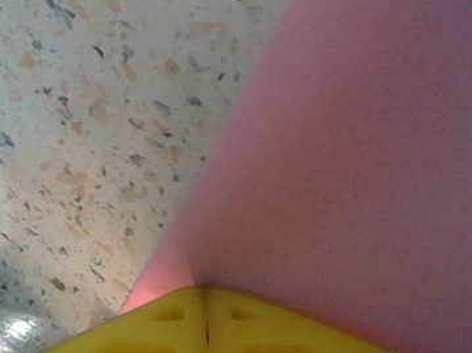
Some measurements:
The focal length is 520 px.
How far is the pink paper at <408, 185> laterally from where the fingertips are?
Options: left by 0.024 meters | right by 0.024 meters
right by 0.024 meters
